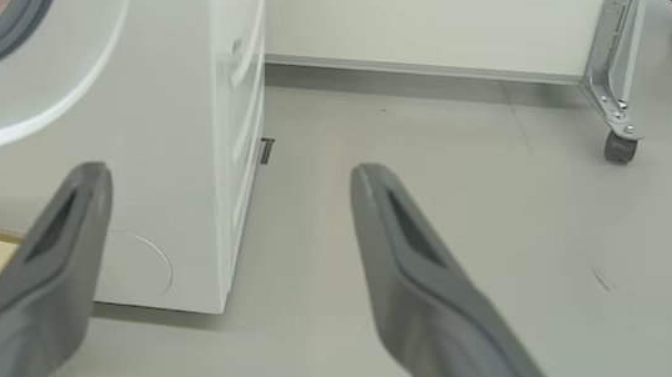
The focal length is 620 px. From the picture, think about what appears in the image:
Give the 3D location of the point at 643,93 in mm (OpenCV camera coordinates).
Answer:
(540, -176, 1220)

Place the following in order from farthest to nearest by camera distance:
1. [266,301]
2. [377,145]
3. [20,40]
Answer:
[377,145] > [266,301] > [20,40]

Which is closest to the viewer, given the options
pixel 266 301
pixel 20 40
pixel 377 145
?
pixel 20 40

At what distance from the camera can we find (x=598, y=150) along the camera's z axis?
1.041 m

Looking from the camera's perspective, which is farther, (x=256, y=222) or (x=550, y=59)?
(x=550, y=59)

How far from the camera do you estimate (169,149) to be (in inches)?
20.71

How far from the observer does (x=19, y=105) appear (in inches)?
20.05

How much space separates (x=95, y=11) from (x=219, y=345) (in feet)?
1.179

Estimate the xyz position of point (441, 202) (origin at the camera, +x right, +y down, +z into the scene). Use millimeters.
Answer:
(137, 17, 892)

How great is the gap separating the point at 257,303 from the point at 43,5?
392mm

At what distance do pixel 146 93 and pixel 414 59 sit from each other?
68.0 centimetres

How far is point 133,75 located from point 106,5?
2.39 inches

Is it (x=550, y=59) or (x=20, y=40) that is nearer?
(x=20, y=40)

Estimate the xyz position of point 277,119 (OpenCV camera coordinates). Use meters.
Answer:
(-0.097, -0.116, 1.038)

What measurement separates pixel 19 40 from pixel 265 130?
54.6 centimetres

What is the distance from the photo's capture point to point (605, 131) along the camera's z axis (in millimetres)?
1092

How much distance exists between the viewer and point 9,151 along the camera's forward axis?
1.718 ft

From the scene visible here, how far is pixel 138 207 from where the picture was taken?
0.562 metres

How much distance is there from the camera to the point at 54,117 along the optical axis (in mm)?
504

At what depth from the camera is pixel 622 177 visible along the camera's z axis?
3.202ft

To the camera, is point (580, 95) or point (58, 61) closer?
point (58, 61)

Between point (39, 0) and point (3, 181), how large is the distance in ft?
0.622

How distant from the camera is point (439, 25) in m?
1.057
